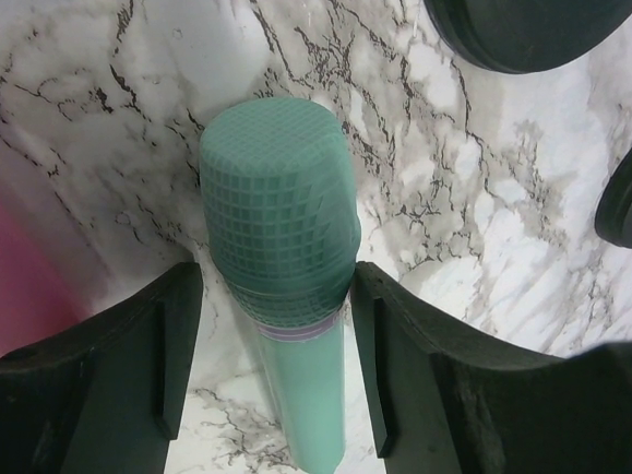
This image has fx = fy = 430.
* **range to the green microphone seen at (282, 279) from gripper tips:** 4 cm
